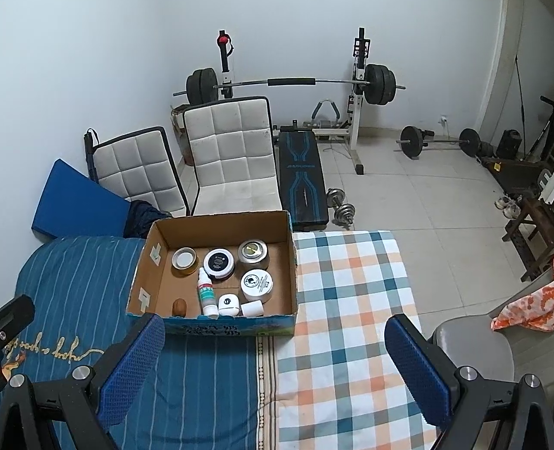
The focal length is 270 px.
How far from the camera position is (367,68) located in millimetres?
1576

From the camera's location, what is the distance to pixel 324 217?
1541mm

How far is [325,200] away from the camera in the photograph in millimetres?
1594

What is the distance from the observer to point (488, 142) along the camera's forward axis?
217.4 centimetres

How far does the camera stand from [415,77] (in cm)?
182.6

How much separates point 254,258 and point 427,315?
112.5 centimetres

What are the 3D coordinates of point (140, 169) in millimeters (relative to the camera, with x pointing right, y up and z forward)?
(-595, 247, 1039)

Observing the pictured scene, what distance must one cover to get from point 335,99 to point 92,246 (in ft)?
6.62

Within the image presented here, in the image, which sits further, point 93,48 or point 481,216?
point 481,216

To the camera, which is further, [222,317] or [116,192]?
[116,192]

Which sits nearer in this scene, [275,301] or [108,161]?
[275,301]

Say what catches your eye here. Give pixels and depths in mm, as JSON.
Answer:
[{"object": "plaid sheet", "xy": [344, 334], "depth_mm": 493}, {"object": "weight bench", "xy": [302, 174], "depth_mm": 1705}]

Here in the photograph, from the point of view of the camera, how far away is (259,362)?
465mm

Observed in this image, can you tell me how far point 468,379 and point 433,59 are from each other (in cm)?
254.2

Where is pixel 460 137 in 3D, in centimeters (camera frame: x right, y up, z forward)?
(191.5, 94.1, 220.7)

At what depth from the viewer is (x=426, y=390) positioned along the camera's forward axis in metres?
0.07

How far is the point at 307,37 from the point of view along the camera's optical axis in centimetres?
163.4

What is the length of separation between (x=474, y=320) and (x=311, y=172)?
1296 millimetres
